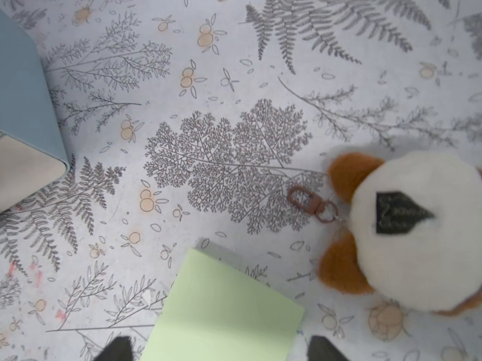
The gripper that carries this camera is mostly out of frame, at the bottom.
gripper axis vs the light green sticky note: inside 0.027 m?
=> No.
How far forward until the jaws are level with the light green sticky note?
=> 0.039 m.
